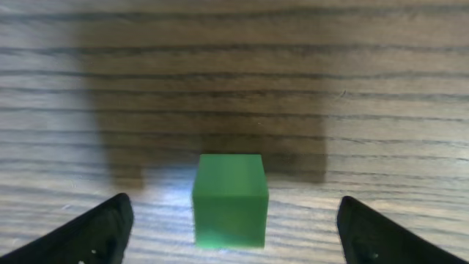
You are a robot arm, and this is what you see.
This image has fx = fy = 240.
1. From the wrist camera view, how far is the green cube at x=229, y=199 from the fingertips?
approx 2.0 cm
